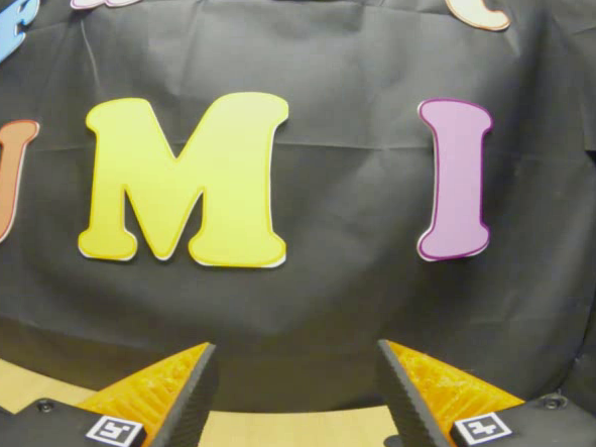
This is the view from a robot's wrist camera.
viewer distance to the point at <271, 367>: 52.9 cm
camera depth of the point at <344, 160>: 49.8 cm
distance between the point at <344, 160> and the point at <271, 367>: 41.1 cm
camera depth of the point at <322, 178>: 49.8 cm
